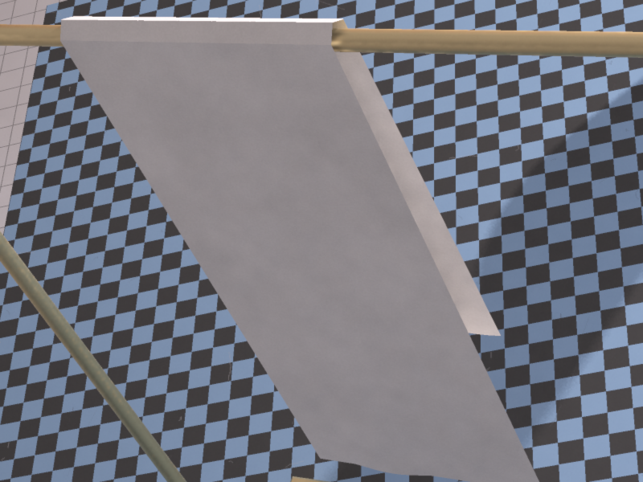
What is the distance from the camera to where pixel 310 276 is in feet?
2.56

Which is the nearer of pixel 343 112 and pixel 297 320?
pixel 343 112

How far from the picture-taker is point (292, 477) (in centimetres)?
114.8

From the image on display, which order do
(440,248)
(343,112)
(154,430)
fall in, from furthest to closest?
(154,430)
(440,248)
(343,112)

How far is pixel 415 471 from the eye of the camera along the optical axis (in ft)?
2.89

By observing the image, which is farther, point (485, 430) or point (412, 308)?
point (485, 430)

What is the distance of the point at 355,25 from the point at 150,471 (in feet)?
1.24

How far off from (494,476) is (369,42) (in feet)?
0.89

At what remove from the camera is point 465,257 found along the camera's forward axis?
1.22m

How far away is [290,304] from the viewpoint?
2.638ft

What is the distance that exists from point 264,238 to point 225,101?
0.08 meters

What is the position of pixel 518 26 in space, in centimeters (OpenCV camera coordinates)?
(13.5, -14.7, 133.8)

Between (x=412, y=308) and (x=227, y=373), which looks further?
(x=227, y=373)

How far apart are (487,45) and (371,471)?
0.55 m

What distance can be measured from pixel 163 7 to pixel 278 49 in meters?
0.83

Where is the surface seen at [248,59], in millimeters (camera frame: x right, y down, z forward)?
(-25, -63, 683)

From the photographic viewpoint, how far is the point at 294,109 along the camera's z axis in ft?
2.29

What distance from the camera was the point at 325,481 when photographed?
3.730 ft

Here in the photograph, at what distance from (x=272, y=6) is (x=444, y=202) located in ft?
0.87

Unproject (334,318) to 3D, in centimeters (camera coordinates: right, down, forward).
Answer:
(0.5, 3.2, 80.1)

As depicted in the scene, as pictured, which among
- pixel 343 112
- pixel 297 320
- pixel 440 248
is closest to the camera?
pixel 343 112

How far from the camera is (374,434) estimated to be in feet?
2.84

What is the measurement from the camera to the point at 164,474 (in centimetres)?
100.0
